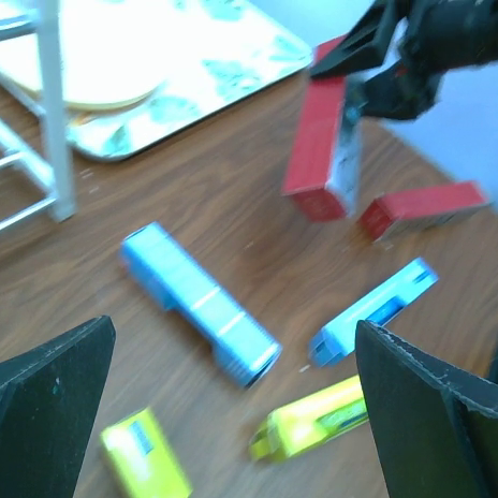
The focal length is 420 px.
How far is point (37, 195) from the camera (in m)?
0.393
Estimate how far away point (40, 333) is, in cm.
32.7
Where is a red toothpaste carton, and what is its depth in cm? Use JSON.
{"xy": [321, 177], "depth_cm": 32.6}
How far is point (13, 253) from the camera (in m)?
0.355
